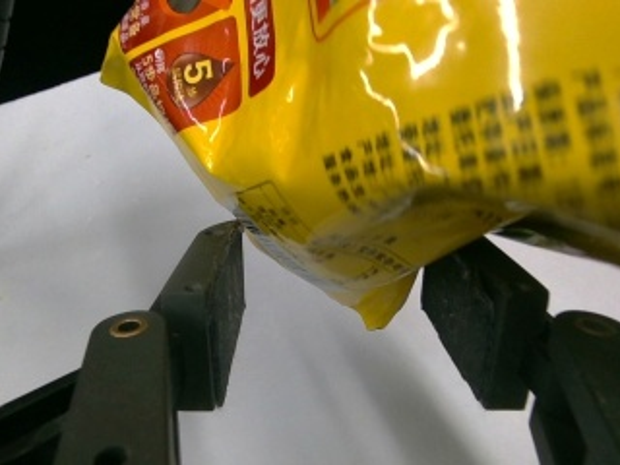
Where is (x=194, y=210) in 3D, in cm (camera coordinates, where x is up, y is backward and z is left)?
(1.2, -21.9, 6.0)

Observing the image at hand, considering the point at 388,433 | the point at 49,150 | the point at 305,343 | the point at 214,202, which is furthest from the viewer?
the point at 49,150

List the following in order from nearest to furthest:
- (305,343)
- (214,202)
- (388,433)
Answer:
1. (388,433)
2. (305,343)
3. (214,202)

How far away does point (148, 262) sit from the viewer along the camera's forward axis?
7.89 inches

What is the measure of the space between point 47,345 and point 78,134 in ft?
0.481

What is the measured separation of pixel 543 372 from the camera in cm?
6.9

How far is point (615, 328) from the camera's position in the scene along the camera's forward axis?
6.8 centimetres

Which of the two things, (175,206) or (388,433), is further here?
(175,206)

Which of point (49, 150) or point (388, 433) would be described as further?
point (49, 150)

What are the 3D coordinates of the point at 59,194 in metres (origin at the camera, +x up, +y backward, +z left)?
(0.021, -0.233, 0.141)

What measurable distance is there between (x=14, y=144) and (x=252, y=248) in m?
0.185

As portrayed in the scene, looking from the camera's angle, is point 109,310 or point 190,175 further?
point 190,175

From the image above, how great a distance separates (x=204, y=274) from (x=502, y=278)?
0.053m

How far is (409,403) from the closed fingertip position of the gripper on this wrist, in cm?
7.5

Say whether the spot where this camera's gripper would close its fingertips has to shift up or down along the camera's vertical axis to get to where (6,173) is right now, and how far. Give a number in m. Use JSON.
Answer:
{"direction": "up", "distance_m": 0.042}

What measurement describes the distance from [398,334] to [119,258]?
0.135 meters

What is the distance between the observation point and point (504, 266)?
0.079 metres

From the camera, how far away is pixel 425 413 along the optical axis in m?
0.150

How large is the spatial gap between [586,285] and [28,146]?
31.6cm

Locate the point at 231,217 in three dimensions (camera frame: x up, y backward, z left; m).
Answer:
(0.007, -0.213, 0.040)

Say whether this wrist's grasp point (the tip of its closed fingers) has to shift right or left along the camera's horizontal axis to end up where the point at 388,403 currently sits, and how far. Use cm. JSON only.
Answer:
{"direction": "right", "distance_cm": 2.2}

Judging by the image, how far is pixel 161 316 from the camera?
0.231 feet

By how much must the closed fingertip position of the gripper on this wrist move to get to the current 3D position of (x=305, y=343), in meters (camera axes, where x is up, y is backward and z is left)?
(-0.038, -0.057, 0.009)

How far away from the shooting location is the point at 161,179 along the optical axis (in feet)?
0.770

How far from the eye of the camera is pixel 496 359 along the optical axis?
0.073 metres

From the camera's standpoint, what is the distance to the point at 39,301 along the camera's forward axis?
0.625 ft

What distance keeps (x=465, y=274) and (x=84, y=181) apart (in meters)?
0.227
